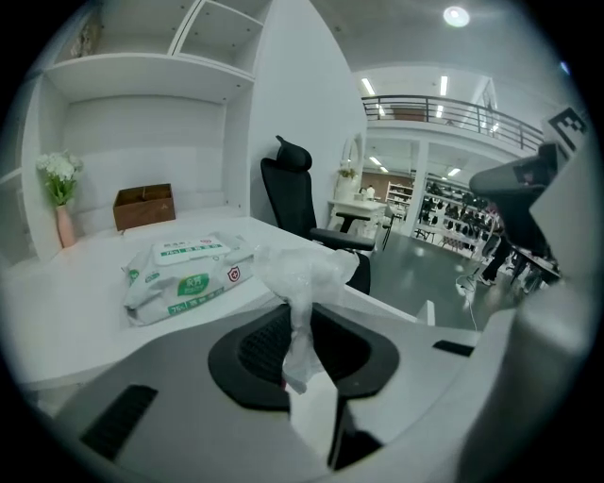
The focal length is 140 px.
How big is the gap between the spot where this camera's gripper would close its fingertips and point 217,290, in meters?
0.11

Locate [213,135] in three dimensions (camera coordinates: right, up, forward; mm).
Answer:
(-384, 454, 484)

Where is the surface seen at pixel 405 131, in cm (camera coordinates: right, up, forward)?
(258.8, 267.3, 256.8)

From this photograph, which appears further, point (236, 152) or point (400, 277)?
point (400, 277)

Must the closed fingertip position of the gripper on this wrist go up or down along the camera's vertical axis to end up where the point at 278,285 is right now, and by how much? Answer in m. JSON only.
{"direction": "up", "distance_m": 0.018}

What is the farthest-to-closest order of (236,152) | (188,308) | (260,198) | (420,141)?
(420,141) > (260,198) > (236,152) > (188,308)

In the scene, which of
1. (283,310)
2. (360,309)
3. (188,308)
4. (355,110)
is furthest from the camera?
(355,110)

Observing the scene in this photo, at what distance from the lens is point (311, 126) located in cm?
89.2

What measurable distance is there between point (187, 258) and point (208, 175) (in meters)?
0.58

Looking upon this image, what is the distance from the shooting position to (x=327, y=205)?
4.679ft

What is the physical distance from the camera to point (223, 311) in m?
0.13

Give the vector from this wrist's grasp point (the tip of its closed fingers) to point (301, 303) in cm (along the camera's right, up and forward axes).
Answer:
(-0.8, 0.6, -1.1)

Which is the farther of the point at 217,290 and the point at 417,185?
the point at 417,185

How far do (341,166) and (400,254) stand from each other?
186.1 cm

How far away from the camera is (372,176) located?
448.9 cm

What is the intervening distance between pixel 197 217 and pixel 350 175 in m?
1.33

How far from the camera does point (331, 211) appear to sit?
1.43 metres

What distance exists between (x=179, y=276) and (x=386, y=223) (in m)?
2.57

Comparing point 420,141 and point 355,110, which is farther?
point 420,141

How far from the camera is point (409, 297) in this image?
1.23 m

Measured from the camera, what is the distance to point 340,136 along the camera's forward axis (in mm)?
1231

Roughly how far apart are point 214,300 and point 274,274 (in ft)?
0.33

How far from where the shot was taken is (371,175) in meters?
4.50

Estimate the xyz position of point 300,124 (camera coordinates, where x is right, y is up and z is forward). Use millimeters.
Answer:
(-5, 770, 804)

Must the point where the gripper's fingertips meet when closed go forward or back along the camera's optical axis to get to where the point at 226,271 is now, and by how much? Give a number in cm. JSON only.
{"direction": "forward", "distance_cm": 4.4}

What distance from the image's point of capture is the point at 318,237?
49.2cm

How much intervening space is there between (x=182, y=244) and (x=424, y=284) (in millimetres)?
2208
